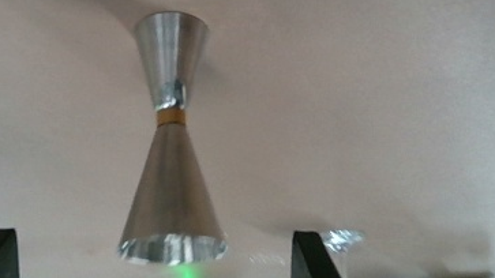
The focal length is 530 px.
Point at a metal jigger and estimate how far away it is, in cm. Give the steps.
Location: (171, 145)
Edge pixels: (173, 11), (173, 266)
Size in pixels = 266 - 11 = 255 px
Actual size ≈ 12.2 cm
Distance from the camera = focal length × actual size / size in pixels = 530 × 12.2 / 255 = 25.4 cm
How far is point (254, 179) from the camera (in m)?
0.482
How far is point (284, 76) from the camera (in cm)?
32.6
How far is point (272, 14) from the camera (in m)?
0.271
